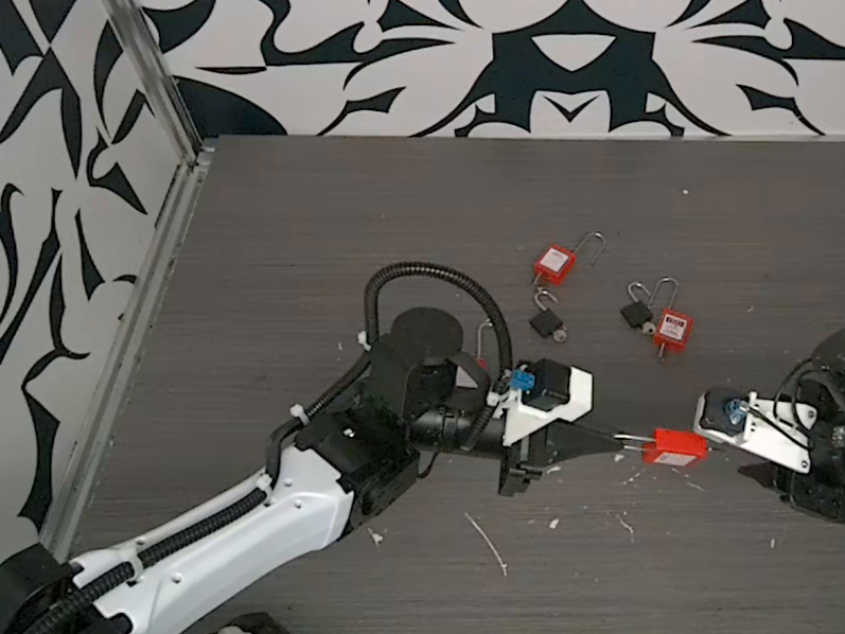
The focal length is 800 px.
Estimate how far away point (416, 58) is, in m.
1.169
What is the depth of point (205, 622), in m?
0.500
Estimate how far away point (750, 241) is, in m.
1.123
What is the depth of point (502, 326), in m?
0.594
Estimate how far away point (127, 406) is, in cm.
96.3
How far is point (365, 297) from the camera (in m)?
0.578
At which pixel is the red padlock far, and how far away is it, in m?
(555, 262), 1.081 m
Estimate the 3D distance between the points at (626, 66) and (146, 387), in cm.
78.4
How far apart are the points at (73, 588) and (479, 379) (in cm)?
28.6
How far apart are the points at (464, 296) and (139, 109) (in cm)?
83.3
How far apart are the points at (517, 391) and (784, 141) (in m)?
0.812
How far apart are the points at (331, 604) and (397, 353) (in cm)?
38.1
